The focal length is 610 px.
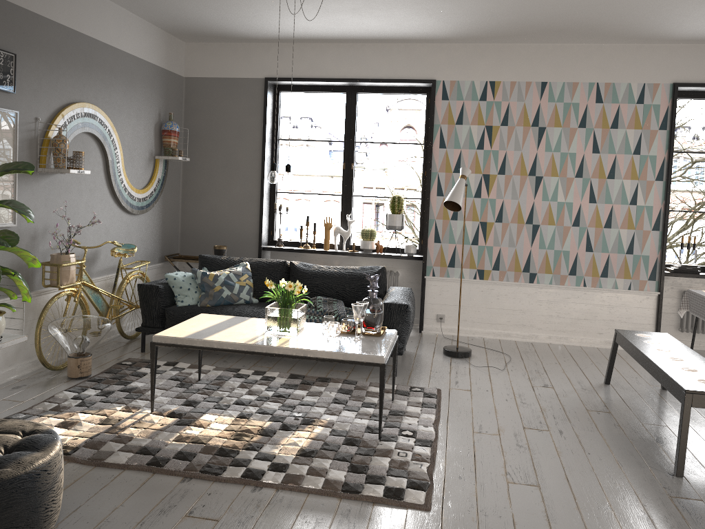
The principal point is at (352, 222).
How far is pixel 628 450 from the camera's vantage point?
11.8ft

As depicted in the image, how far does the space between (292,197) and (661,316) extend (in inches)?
1304

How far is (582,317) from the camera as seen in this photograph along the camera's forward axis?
20.1 ft

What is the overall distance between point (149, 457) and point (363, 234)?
3.75 meters

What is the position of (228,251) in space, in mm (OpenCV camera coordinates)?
(-1377, 320, 6749)

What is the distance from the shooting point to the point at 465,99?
6231 millimetres

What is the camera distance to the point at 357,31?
593 cm

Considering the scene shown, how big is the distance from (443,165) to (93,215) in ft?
11.1

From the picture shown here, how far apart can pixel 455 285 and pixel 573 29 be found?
8.85 feet

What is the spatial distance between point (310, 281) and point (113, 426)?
2229 millimetres

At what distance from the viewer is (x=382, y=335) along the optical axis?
3993mm

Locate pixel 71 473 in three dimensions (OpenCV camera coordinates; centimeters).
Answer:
(-138, 123, 299)

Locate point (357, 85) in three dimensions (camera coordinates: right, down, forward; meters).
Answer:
(0.06, -1.48, 6.58)

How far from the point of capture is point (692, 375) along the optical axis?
141 inches

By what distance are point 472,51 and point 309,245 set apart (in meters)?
2.66

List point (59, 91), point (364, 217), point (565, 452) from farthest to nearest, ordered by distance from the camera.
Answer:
1. point (364, 217)
2. point (59, 91)
3. point (565, 452)

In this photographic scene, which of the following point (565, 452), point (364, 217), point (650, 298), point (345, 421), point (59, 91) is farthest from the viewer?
point (364, 217)

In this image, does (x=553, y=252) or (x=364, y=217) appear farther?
(x=364, y=217)

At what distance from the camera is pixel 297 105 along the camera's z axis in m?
38.2

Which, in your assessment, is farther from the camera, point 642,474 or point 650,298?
point 650,298

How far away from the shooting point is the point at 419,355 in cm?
549

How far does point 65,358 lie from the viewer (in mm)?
4899

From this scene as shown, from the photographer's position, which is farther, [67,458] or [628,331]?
[628,331]
